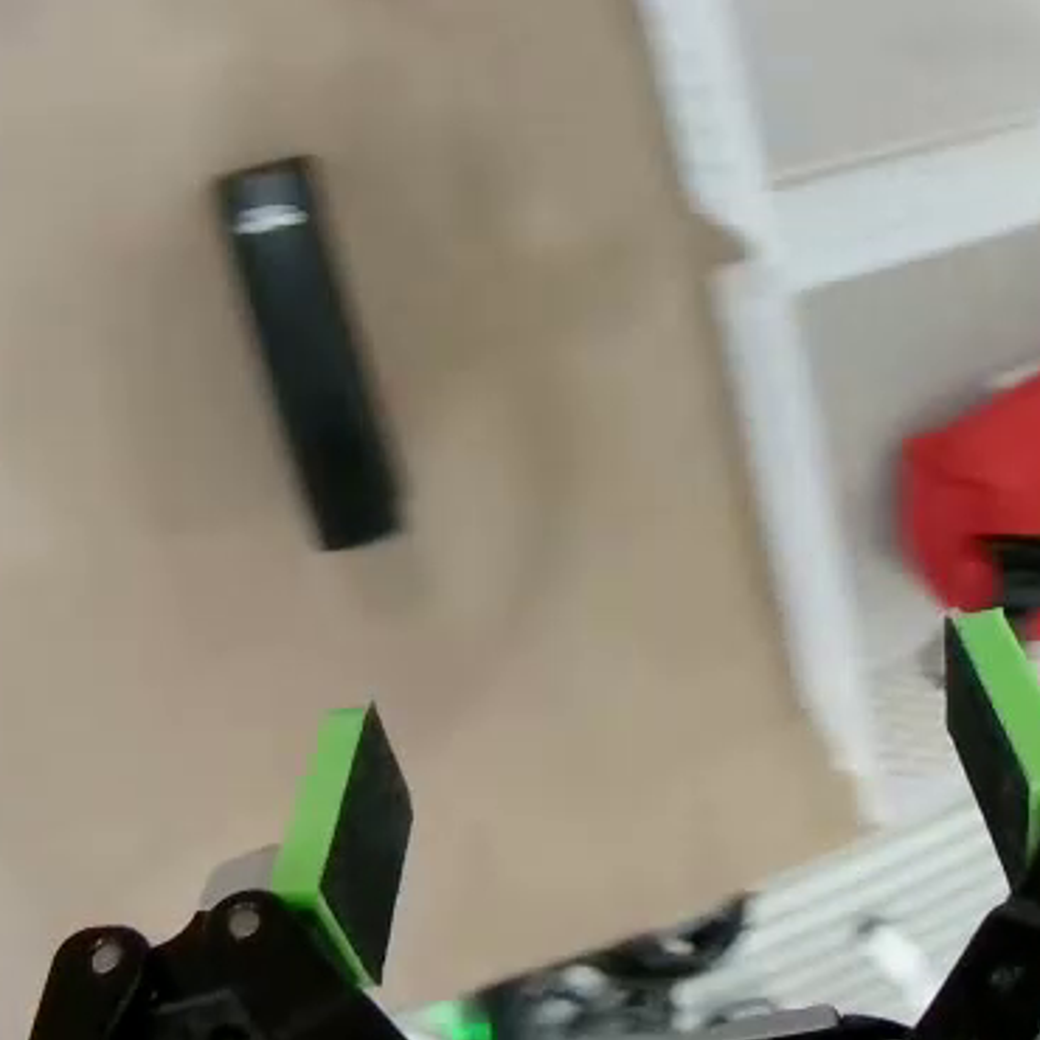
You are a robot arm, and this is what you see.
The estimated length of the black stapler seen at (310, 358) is 114 millimeters.
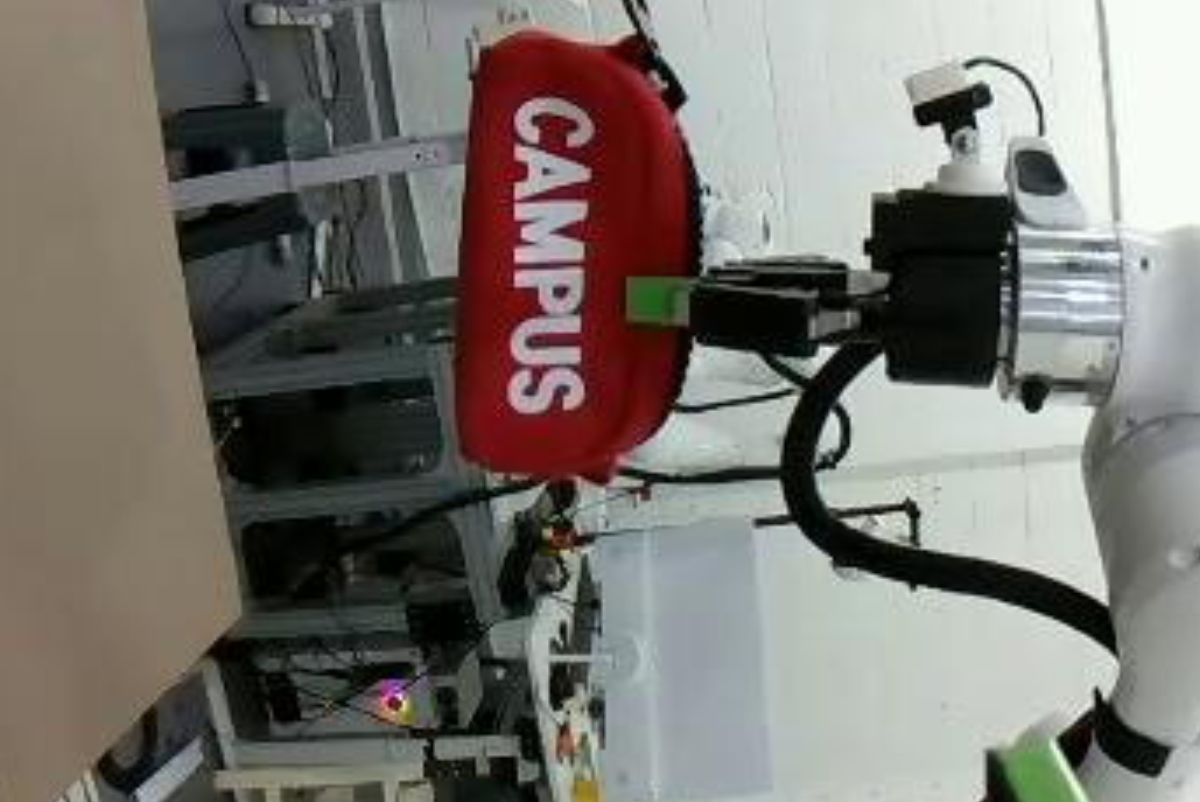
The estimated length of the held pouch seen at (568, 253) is 207 millimeters.
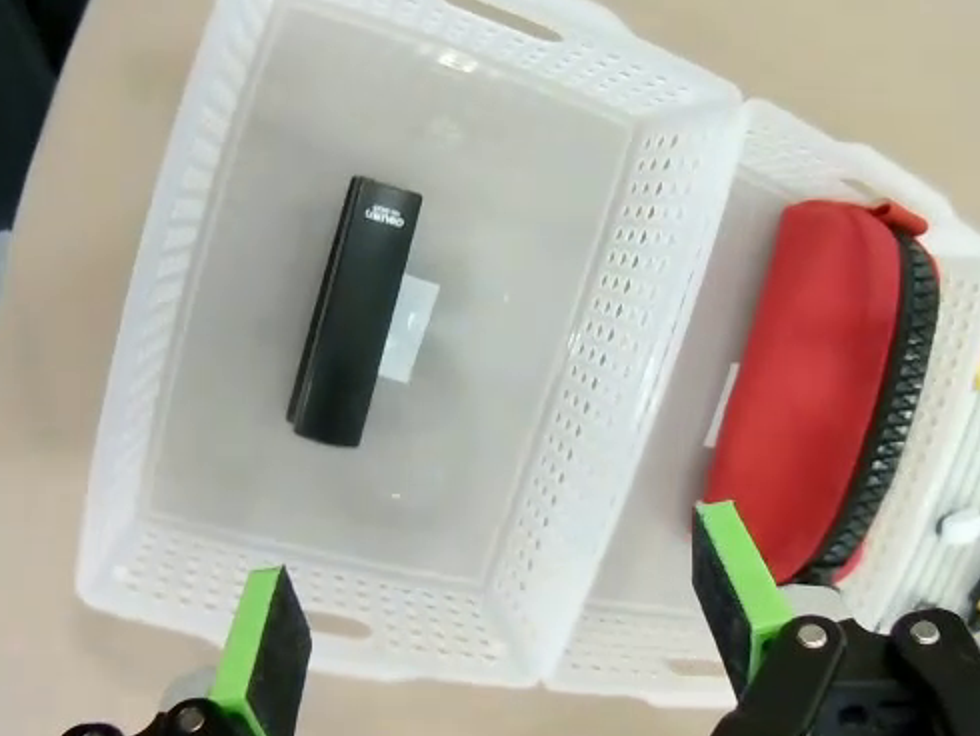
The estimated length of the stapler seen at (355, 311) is 108 millimeters.
